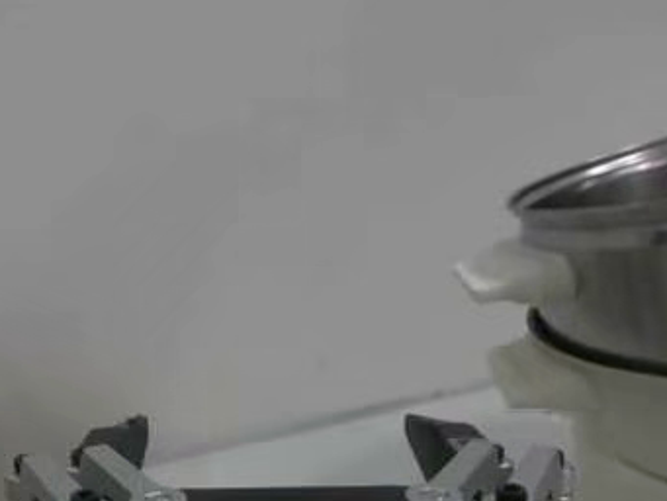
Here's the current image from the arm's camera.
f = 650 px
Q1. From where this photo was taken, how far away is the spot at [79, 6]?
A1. Roughly 0.665 m

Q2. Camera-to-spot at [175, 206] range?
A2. Roughly 0.688 m

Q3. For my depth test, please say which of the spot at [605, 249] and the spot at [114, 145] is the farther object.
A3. The spot at [114, 145]

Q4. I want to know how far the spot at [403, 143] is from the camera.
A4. Roughly 0.673 m

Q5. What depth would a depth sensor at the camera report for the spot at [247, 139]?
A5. Roughly 0.677 m

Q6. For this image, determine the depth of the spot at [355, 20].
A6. Roughly 0.659 m

